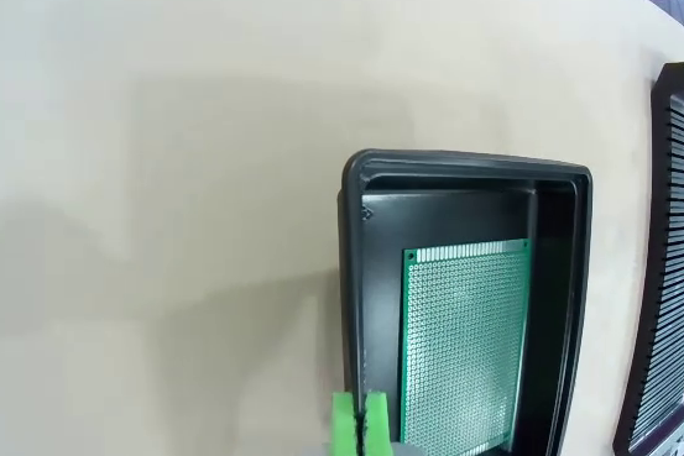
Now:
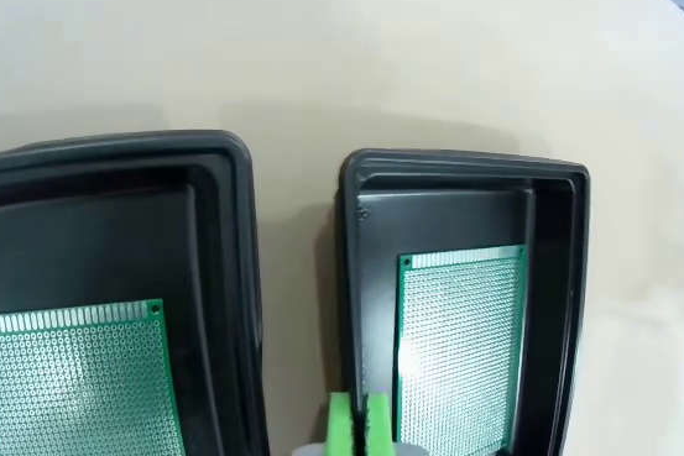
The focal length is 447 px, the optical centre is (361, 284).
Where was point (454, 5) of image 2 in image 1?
out of view
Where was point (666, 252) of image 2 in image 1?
hidden
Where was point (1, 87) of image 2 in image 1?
out of view
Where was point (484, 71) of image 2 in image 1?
out of view
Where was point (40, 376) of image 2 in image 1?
out of view
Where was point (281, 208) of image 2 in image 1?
out of view
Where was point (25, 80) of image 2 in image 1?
out of view
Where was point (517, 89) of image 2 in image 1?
out of view
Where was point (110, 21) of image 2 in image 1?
out of view
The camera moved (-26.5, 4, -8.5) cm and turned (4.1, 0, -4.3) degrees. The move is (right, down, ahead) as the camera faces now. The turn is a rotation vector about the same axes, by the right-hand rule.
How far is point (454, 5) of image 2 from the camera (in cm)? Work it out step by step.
Match in image 1: out of view, so can't triangulate
Depth ≈ 18.0 cm
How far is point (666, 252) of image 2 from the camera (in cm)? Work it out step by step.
Match in image 1: hidden, so can't triangulate
Depth ≈ 32.4 cm
